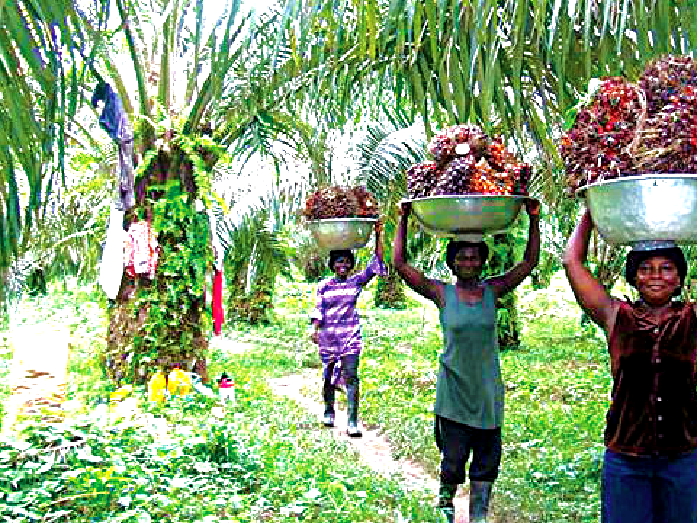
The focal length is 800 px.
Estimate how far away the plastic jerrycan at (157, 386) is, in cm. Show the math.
Edge pixels: (159, 371), (156, 402)
True size ≈ 24.0 cm
Apparent size = √((159 − 156)² + (402 − 371)²) = 31 px
Distance = focal length × true size / apparent size = 800 × 24.0 / 31 = 619.4 cm
